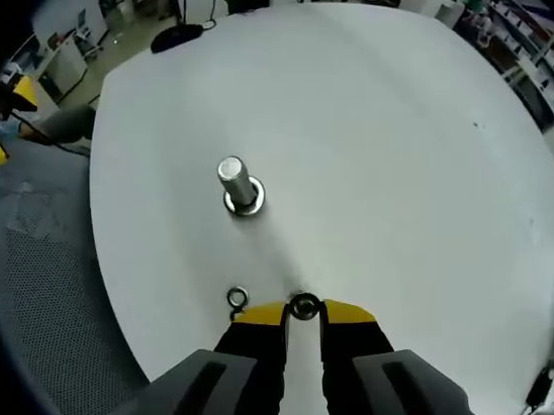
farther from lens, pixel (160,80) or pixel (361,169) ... Pixel (160,80).
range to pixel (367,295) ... 169 millimetres.
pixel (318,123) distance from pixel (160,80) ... 264 millimetres.
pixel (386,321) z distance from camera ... 160 millimetres.
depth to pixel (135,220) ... 193 millimetres.
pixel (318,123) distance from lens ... 224 millimetres.
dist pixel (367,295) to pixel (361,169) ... 126 millimetres.
